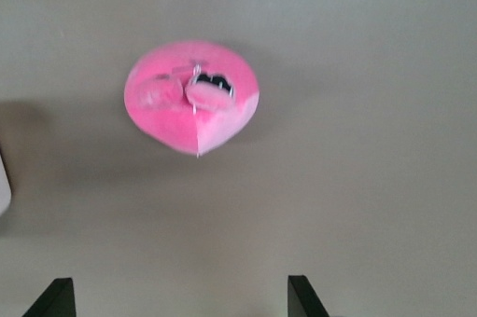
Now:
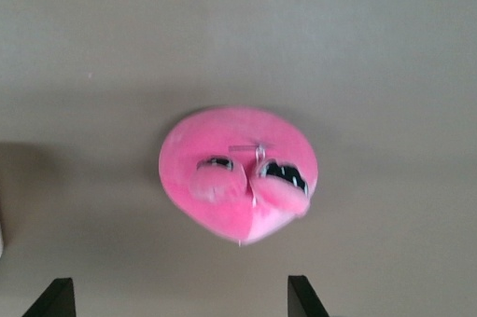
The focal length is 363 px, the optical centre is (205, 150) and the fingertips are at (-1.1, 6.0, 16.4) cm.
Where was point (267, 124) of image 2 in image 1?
[206, 49]
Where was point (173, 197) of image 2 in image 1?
[137, 122]
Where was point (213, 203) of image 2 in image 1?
[154, 107]
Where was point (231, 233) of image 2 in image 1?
[187, 146]
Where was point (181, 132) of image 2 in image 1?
[137, 66]
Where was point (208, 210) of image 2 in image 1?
[156, 120]
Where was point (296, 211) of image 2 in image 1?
[223, 109]
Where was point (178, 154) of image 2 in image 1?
[135, 83]
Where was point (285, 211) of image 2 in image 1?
[212, 108]
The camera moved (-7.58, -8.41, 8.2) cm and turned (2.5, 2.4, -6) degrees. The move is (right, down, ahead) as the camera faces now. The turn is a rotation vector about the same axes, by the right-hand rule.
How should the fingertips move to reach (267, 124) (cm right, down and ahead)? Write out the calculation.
Same point in image 1: (206, 49)
Lens distortion: small
Corrected for the turn = (206, 49) rotated by (-2.5, -2.4, 6) degrees = (201, 66)
Disparity in x = 201 − 267 = -66 px
Pixels from centre = 201 − 205 = -4 px
Depth = (focal length × move right − pixels from centre × move ahead) ÷ disparity = (363 × (-7.58) − (-4) × 8.2) ÷ (-66) = (-2751.54 − (-32.8)) ÷ (-66) = -2718.74 ÷ (-66) = 41.2 cm
Right of the camera = (x − centre x) × depth ÷ focal length = (267 − 205) × 41.2 ÷ 363 = 7.0 cm
Down from the camera = (y − centre y) × depth ÷ focal length = (124 − 150) × 41.2 ÷ 363 = -3.0 cm
From the fingertips = (right, down, depth) − fingertips = (7.0, -3.0, 41.2) − (-1.1, 6.0, 16.4) = (8.1, -9.0, 24.8) cm
If I closed now, would that point be between the fingertips? no
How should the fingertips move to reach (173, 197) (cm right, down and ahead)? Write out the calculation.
Same point in image 1: (137, 122)
Lens distortion: small
Corrected for the turn = (137, 122) rotated by (-2.5, -2.4, 6) degrees = (124, 130)
Disparity in y = 130 − 197 = -67 px
Pixels from centre = 130 − 150 = -20 px
Depth = (focal length × move down − pixels from centre × move ahead) ÷ disparity = (363 × (-8.41) − (-20) × 8.2) ÷ (-67) = (-3052.83 − (-164)) ÷ (-67) = -2888.83 ÷ (-67) = 43.1 cm
Right of the camera = (x − centre x) × depth ÷ focal length = (173 − 205) × 43.1 ÷ 363 = -3.8 cm
Down from the camera = (y − centre y) × depth ÷ focal length = (197 − 150) × 43.1 ÷ 363 = 5.6 cm
From the fingertips = (right, down, depth) − fingertips = (-3.8, 5.6, 43.1) − (-1.1, 6.0, 16.4) = (-2.7, -0.4, 26.7) cm
If I closed now, would that point be between the fingertips? no
